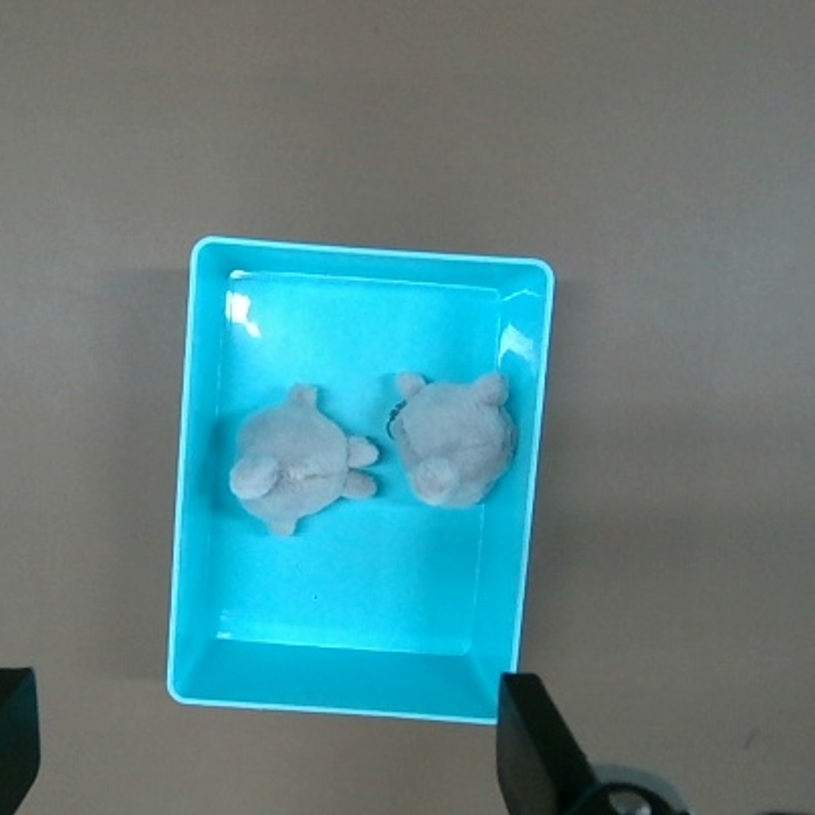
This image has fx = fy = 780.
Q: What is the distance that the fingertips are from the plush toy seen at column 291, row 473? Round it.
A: I'd put it at 40 centimeters.
